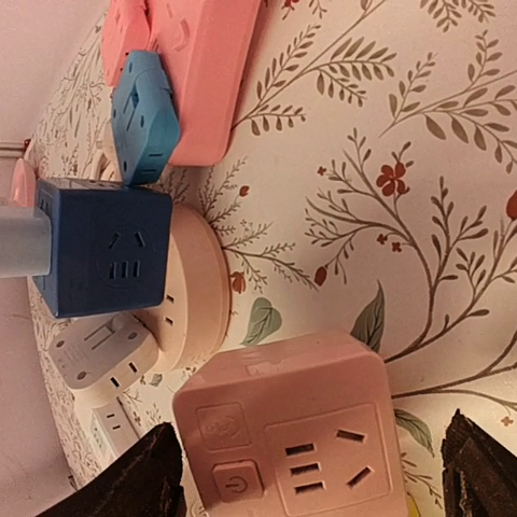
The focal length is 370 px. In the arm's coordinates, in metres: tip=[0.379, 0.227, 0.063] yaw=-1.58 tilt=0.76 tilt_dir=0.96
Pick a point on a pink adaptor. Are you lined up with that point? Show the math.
Pink adaptor: pixel (285, 422)
Going straight down, the gripper lands at: (312, 444)
Error right in the image ~ -0.002 m
Error up in the image ~ 0.010 m
Image right, in the arm's axes = (cos(yaw), sin(yaw)) = (cos(-1.58), sin(-1.58)) = (-0.009, -1.000)
Image up, in the arm's axes = (-sin(yaw), cos(yaw)) = (1.000, -0.009)
Move = error right * image right + error up * image up = -0.002 * (-0.009, -1.000) + 0.010 * (1.000, -0.009) = (0.010, 0.002) m
New position = tip + move = (0.379, 0.227) + (0.010, 0.002) = (0.389, 0.229) m
Distance to move = sqrt(0.010**2 + 0.002**2) = 0.010 m
Lined up (within 0.02 m)? 0.010 < 0.02, so yes
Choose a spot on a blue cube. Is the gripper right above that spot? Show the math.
Blue cube: pixel (110, 226)
Going straight down, the gripper lands at: (312, 444)
Error right in the image ~ -0.105 m
Error up in the image ~ 0.066 m
Image right, in the arm's axes = (cos(yaw), sin(yaw)) = (cos(-1.58), sin(-1.58)) = (-0.009, -1.000)
Image up, in the arm's axes = (-sin(yaw), cos(yaw)) = (1.000, -0.009)
Move = error right * image right + error up * image up = -0.105 * (-0.009, -1.000) + 0.066 * (1.000, -0.009) = (0.067, 0.104) m
New position = tip + move = (0.379, 0.227) + (0.067, 0.104) = (0.446, 0.331) m
Distance to move = sqrt(0.067**2 + 0.104**2) = 0.124 m
Lined up (within 0.02 m)? 0.124 >= 0.02, so no
